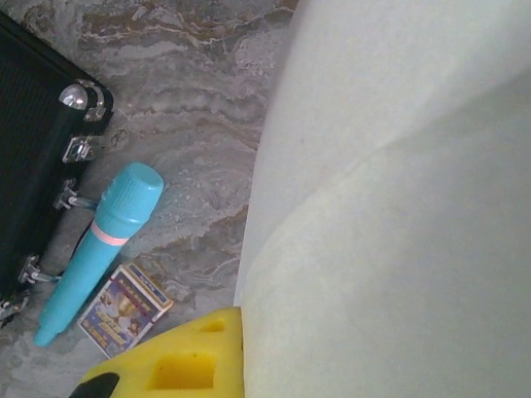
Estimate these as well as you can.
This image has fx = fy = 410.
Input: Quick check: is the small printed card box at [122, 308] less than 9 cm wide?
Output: Yes
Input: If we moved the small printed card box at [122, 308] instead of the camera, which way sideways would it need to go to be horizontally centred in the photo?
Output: Right
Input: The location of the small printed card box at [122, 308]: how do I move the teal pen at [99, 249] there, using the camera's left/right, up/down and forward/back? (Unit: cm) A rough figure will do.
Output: Right: 1 cm, down: 6 cm and forward: 2 cm
